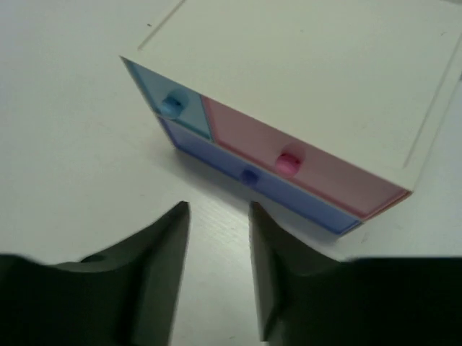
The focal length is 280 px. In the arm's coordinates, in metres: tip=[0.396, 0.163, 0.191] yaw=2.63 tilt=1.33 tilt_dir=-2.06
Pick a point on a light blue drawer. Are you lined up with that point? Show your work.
Light blue drawer: at (173, 101)
Going straight down, the gripper lands at: (237, 261)
Error right in the image ≈ -0.048 m
Error up in the image ≈ 0.113 m
Image right, in the arm's axes = (cos(yaw), sin(yaw)) = (cos(2.63), sin(2.63)) = (-0.872, 0.490)
Image up, in the arm's axes = (-sin(yaw), cos(yaw)) = (-0.490, -0.872)
Move = error right × image right + error up × image up = -0.048 × (-0.872, 0.490) + 0.113 × (-0.490, -0.872) = (-0.014, -0.122) m
Target = tip + move = (0.396, 0.163) + (-0.014, -0.122) = (0.382, 0.041) m
Distance to move = √((-0.014)² + (-0.122)²) = 0.123 m
Lined up (within 0.02 m)? 0.123 ≥ 0.02, so no
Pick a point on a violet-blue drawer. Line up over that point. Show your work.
Violet-blue drawer: at (250, 176)
Going straight down, the gripper lands at: (237, 261)
Error right in the image ≈ 0.016 m
Error up in the image ≈ 0.081 m
Image right, in the arm's axes = (cos(yaw), sin(yaw)) = (cos(2.63), sin(2.63)) = (-0.872, 0.490)
Image up, in the arm's axes = (-sin(yaw), cos(yaw)) = (-0.490, -0.872)
Move = error right × image right + error up × image up = 0.016 × (-0.872, 0.490) + 0.081 × (-0.490, -0.872) = (-0.054, -0.063) m
Target = tip + move = (0.396, 0.163) + (-0.054, -0.063) = (0.342, 0.100) m
Distance to move = √((-0.054)² + (-0.063)²) = 0.083 m
Lined up before moving (within 0.02 m)? 0.083 ≥ 0.02, so no
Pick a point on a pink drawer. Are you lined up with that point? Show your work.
Pink drawer: at (289, 162)
Going straight down, the gripper lands at: (237, 261)
Error right in the image ≈ 0.047 m
Error up in the image ≈ 0.054 m
Image right, in the arm's axes = (cos(yaw), sin(yaw)) = (cos(2.63), sin(2.63)) = (-0.872, 0.490)
Image up, in the arm's axes = (-sin(yaw), cos(yaw)) = (-0.490, -0.872)
Move = error right × image right + error up × image up = 0.047 × (-0.872, 0.490) + 0.054 × (-0.490, -0.872) = (-0.067, -0.024) m
Target = tip + move = (0.396, 0.163) + (-0.067, -0.024) = (0.329, 0.139) m
Distance to move = √((-0.067)² + (-0.024)²) = 0.071 m
Lined up (within 0.02 m)? 0.071 ≥ 0.02, so no
